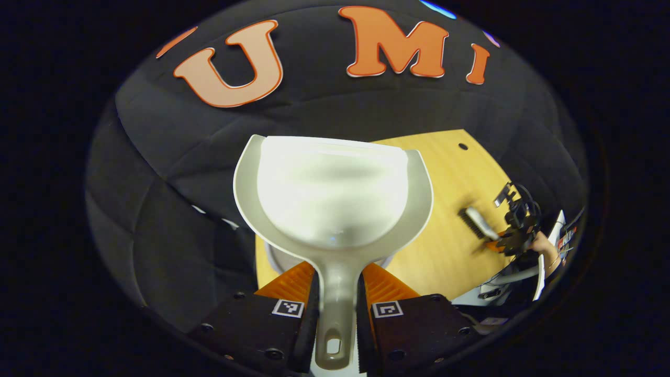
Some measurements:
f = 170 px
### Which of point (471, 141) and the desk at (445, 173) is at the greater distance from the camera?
point (471, 141)

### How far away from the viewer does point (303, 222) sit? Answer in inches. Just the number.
6.2

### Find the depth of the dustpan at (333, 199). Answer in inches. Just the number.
6.6

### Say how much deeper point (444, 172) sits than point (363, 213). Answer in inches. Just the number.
11.6

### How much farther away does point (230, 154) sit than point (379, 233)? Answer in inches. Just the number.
8.7

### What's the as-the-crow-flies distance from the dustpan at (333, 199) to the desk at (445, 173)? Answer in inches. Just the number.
18.4

